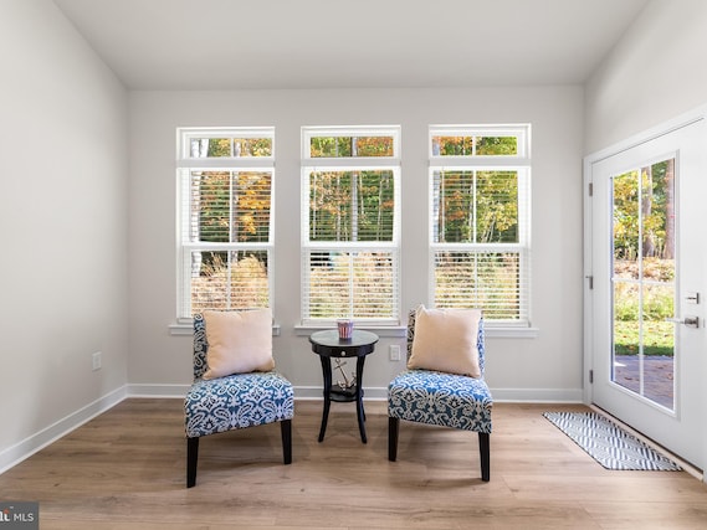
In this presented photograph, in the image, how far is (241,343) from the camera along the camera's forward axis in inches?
99.0

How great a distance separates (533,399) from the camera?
10.6ft

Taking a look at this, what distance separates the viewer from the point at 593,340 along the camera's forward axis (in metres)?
3.12

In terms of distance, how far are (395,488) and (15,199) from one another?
106 inches

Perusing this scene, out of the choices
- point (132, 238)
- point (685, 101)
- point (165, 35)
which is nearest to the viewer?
point (685, 101)

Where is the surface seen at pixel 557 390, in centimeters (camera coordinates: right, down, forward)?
(169, 104, 323)

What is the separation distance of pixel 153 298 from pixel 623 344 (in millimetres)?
3692

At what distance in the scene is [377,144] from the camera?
11.0 ft

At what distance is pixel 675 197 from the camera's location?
7.69 ft

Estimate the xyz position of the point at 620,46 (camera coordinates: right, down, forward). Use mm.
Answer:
(1910, -1564, 2796)

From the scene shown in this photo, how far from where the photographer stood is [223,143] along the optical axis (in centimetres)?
340

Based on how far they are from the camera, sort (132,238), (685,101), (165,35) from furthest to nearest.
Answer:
(132,238), (165,35), (685,101)

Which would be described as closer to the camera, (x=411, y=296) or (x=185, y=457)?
(x=185, y=457)

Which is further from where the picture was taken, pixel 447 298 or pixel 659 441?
pixel 447 298

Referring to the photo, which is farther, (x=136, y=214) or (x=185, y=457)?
(x=136, y=214)

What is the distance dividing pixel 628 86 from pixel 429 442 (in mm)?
2784

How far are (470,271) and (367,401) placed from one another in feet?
4.56

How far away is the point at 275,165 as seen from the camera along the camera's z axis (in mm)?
3295

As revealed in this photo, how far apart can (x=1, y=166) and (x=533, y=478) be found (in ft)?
11.2

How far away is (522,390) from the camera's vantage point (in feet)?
10.6

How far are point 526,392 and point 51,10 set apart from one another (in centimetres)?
443

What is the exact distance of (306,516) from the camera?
1804 mm

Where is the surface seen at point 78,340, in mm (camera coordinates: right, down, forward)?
(-1969, 543, 2773)
